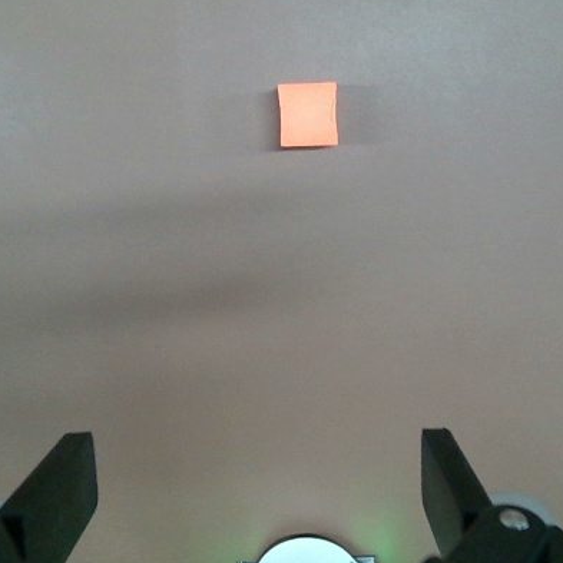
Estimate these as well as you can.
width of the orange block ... 5.9 centimeters
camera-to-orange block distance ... 57.5 centimeters
